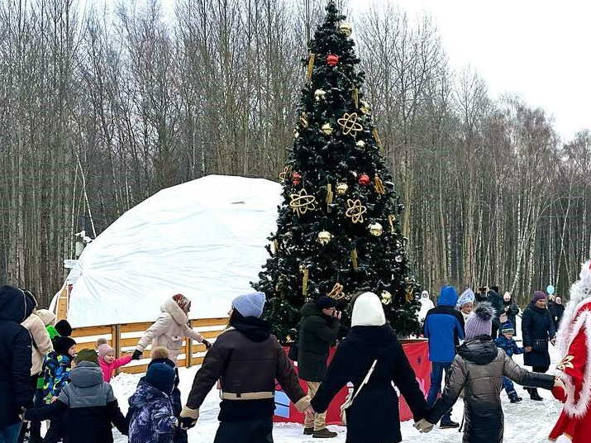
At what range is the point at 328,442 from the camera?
952 cm

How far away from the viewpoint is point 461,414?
1121 cm

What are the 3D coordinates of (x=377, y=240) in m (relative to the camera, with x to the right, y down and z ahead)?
(1.11, 0.26, 11.16)

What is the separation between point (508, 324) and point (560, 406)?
1.61 meters

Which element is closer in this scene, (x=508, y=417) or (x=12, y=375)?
(x=12, y=375)

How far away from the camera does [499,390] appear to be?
588 centimetres

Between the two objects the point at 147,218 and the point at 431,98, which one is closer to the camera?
the point at 147,218

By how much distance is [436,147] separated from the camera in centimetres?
4784

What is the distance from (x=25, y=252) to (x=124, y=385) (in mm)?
27922

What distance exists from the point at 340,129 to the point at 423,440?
426 centimetres

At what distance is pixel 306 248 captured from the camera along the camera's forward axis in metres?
11.1

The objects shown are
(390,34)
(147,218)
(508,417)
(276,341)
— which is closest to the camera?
(276,341)

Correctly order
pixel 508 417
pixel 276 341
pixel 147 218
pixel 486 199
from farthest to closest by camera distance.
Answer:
pixel 486 199
pixel 147 218
pixel 508 417
pixel 276 341

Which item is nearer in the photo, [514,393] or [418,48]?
[514,393]

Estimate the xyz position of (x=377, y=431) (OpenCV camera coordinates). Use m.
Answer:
(0.54, 1.39, 5.41)

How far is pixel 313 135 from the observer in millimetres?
11236

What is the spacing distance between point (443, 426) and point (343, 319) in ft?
6.19

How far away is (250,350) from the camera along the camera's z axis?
5831 mm

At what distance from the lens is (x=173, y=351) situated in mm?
9939

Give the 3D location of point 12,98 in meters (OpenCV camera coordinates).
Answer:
(-13.26, -5.75, 39.53)

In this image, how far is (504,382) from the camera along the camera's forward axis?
41.2 feet

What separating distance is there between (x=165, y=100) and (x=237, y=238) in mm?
23578

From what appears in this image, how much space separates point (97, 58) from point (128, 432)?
44.4 metres
